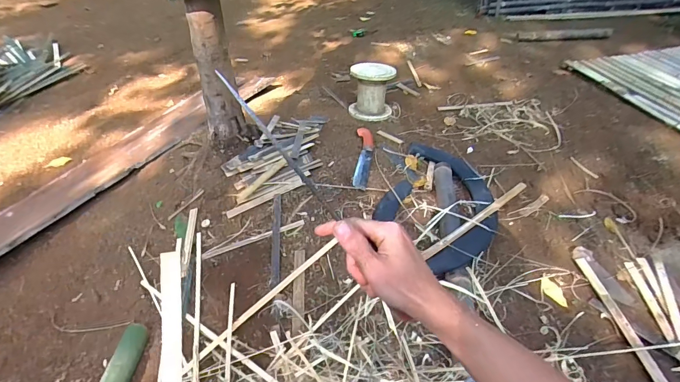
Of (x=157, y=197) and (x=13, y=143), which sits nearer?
(x=157, y=197)

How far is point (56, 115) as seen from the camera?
1.98 meters

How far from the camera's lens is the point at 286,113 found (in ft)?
5.67

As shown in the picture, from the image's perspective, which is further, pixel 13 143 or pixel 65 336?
pixel 13 143

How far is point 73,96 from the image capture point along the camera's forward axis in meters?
2.17

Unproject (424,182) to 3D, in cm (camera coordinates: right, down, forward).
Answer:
(30.2, -3.2, 135.7)

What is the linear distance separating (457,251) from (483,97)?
3.920ft

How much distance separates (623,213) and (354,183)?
86.0cm

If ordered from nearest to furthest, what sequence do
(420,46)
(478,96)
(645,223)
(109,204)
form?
1. (645,223)
2. (109,204)
3. (478,96)
4. (420,46)

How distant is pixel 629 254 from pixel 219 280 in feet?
3.73

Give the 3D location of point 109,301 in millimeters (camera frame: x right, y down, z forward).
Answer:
(-610, 292, 1005)

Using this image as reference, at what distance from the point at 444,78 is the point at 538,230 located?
49.55 inches

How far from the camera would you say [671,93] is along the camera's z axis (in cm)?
187.8

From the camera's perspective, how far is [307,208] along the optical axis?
1.17m

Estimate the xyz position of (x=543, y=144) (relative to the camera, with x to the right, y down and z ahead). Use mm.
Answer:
(827, -190, 1543)

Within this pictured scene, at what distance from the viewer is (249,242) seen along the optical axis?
1.10 m

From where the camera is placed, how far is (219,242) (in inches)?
43.95

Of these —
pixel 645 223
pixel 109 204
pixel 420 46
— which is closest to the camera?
pixel 645 223

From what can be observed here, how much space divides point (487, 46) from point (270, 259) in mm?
2240

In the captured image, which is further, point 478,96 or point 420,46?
point 420,46

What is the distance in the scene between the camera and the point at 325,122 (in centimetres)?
164.2

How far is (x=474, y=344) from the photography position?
1.155 ft

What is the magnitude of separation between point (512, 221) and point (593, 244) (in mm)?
227
